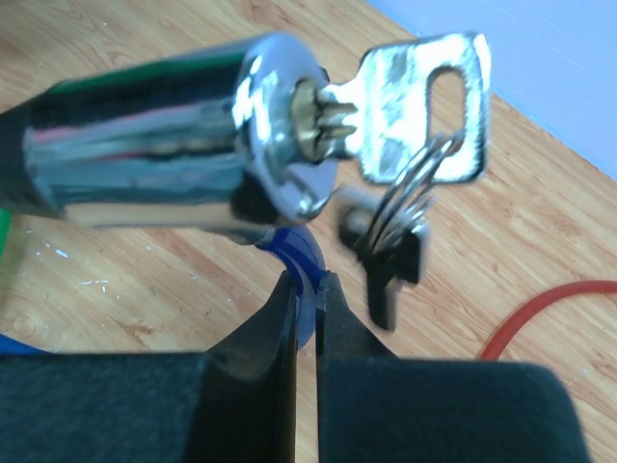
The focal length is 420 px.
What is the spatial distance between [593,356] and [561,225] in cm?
14.7

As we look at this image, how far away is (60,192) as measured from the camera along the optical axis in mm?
63

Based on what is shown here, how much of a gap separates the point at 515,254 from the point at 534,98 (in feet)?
0.792

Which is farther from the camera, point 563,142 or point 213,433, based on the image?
point 563,142

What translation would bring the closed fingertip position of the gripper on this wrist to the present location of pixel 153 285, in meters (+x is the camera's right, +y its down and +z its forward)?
(-0.109, 0.019, 0.144)

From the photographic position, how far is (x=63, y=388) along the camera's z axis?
0.109ft

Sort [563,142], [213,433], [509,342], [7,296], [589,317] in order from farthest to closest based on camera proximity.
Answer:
[563,142], [589,317], [509,342], [7,296], [213,433]

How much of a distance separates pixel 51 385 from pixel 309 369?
2.1cm

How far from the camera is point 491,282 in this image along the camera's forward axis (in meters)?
0.380

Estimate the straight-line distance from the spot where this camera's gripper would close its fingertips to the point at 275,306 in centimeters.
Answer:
4.1

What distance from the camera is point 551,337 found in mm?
368

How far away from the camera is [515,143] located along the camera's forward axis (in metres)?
0.500

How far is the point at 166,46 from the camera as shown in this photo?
0.410 m

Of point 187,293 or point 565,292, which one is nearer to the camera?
point 187,293

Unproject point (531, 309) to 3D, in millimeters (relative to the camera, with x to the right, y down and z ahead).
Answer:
(208, 72, 374)

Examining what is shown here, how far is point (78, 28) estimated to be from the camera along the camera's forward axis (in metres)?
0.390

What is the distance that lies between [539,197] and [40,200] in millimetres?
502

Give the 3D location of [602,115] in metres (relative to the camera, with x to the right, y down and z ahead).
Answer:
(0.362, -0.143, 0.488)

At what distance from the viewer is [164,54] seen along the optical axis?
40.4 cm

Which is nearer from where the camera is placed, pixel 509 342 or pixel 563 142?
pixel 509 342

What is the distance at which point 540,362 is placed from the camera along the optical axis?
0.351m

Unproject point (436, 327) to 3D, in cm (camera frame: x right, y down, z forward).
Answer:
(10.6, 8.0, 33.9)

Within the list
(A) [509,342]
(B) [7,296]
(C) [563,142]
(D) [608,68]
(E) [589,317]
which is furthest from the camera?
(C) [563,142]

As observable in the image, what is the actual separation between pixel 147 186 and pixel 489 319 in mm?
361

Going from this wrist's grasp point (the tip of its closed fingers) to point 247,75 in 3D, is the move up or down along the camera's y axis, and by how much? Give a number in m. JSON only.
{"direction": "up", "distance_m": 0.038}

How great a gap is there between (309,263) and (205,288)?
0.195 meters

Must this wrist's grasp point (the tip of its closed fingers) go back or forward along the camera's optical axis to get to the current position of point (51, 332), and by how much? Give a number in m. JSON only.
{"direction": "forward", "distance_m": 0.112}
